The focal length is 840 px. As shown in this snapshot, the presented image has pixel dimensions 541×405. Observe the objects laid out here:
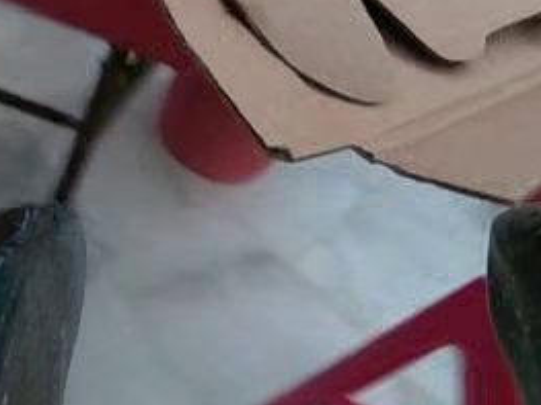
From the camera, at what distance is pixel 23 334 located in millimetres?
74

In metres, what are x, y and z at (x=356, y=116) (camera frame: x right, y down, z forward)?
(0.016, -0.017, 0.160)

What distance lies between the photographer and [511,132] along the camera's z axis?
0.184 meters

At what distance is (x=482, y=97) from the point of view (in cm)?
19.8

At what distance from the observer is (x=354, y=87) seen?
6.49 inches

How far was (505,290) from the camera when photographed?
10.2 cm

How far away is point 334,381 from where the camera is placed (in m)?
0.850

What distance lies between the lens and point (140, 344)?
101.6 centimetres

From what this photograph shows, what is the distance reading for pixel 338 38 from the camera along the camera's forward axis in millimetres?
170

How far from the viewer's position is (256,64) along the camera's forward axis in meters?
0.151
